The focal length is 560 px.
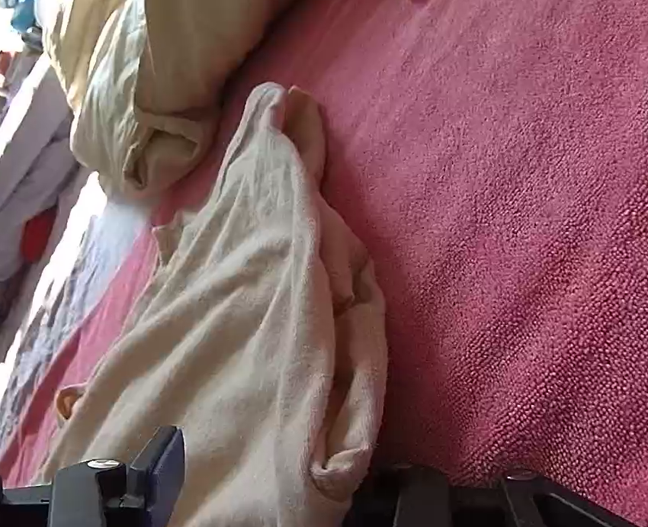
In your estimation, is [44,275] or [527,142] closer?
[527,142]

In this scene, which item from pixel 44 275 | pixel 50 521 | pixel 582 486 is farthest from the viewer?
pixel 44 275

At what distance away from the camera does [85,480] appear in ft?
0.278

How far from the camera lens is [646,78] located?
117mm

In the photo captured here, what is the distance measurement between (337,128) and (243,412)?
0.430 ft

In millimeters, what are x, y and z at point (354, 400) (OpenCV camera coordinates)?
(7, 31, 126)

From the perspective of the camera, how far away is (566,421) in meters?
0.103

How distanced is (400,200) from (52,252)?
0.796 m

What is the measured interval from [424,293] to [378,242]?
0.033 m

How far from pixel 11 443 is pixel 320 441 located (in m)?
0.565

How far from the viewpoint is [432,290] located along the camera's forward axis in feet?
0.501

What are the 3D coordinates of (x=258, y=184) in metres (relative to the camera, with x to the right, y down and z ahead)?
(-0.025, -0.031, 0.221)

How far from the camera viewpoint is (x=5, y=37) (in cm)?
252.7

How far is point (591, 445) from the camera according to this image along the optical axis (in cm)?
9.7

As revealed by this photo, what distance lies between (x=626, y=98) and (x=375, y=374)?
0.301ft

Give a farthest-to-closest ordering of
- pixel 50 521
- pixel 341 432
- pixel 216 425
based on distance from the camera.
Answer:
pixel 216 425 > pixel 341 432 > pixel 50 521

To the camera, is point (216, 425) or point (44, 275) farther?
point (44, 275)

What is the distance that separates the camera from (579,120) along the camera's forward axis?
132 mm

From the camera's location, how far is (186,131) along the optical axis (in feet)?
1.213

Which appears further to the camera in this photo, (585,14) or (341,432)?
(585,14)

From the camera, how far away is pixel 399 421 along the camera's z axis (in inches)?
5.51

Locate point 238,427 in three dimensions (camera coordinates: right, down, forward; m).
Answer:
(-0.025, 0.049, 0.164)

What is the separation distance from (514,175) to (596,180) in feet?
0.088
